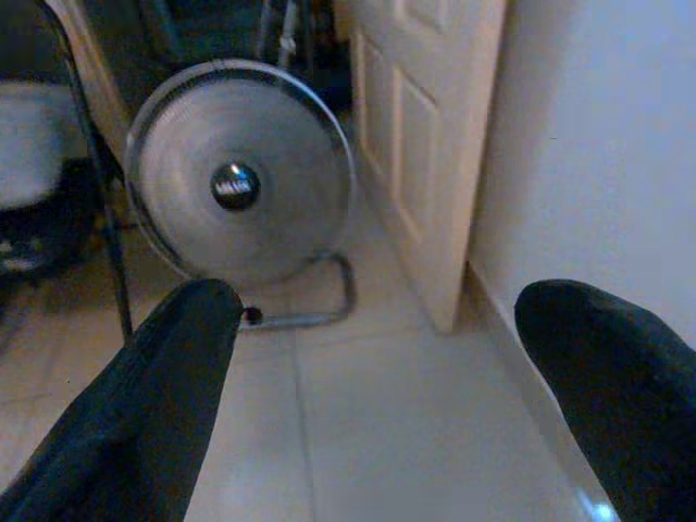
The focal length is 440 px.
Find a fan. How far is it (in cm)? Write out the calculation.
Pixel: (240, 171)
Edge pixels: (128, 194), (355, 194)
Span in pixels = 355 - 128 = 227 px
Physical span ~ 43.4 cm
Distance = focal length * physical span / span in pixels = 440 * 43.4 / 227 = 84.1 cm
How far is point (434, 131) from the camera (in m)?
0.755
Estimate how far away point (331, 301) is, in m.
1.007
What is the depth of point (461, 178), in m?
0.694
